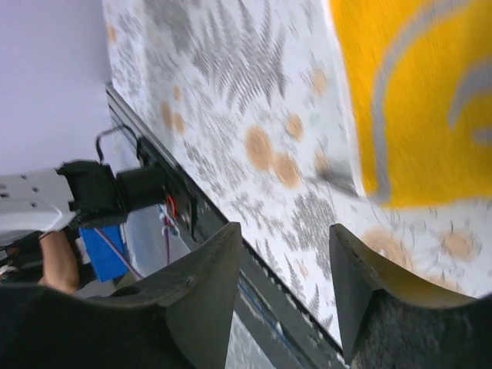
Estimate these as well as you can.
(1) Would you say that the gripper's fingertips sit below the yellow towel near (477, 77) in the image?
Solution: Yes.
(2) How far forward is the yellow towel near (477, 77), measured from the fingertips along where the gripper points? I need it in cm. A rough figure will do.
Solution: For the fingertips to be even with the yellow towel near (477, 77), the arm must advance 5cm.
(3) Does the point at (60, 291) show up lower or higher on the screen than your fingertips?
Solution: The point at (60, 291) is lower in the shot.
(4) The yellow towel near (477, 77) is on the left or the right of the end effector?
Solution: The side of the gripper that the yellow towel near (477, 77) is on is the right.
